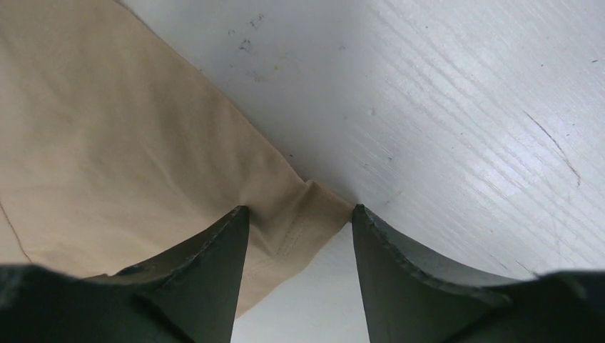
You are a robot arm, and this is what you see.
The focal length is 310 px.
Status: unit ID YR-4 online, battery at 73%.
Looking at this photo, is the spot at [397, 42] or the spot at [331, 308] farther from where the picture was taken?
The spot at [331, 308].
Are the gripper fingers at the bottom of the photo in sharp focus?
No, the gripper fingers look somewhat soft and blurry, especially toward the bottom corners.
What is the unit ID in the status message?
YR-4
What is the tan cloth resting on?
The tan cloth is lying on a pale, flat surface.
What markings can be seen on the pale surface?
The pale surface has dark scuffs and small specks, including a thin curved scratch on the right.
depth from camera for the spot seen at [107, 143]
14.2 centimetres.
